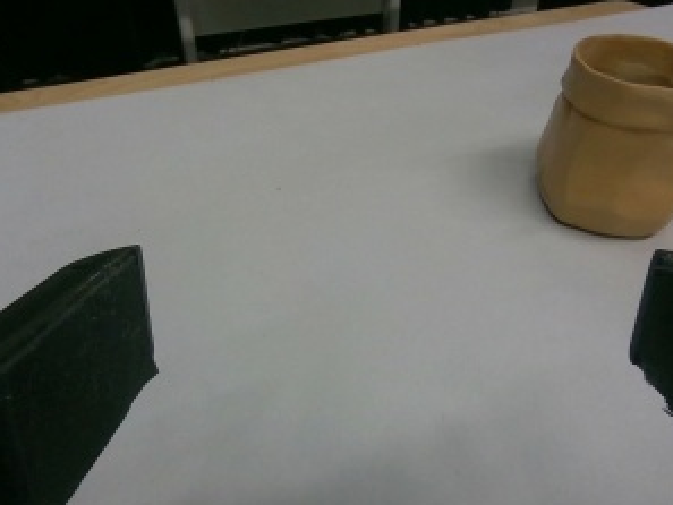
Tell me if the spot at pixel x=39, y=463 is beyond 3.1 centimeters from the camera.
yes
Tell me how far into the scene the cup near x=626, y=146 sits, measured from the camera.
approximately 22.3 centimeters
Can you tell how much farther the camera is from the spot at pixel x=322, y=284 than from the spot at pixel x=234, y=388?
approximately 4.1 centimeters
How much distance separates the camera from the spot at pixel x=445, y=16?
approximately 251.1 centimeters
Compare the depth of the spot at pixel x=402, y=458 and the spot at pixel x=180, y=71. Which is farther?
the spot at pixel x=180, y=71
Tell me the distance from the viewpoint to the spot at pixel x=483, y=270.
approximately 23.8 centimeters
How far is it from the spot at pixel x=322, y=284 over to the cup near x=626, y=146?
approximately 15.5 centimeters
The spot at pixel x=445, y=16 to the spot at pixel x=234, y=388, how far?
approximately 271.2 centimeters
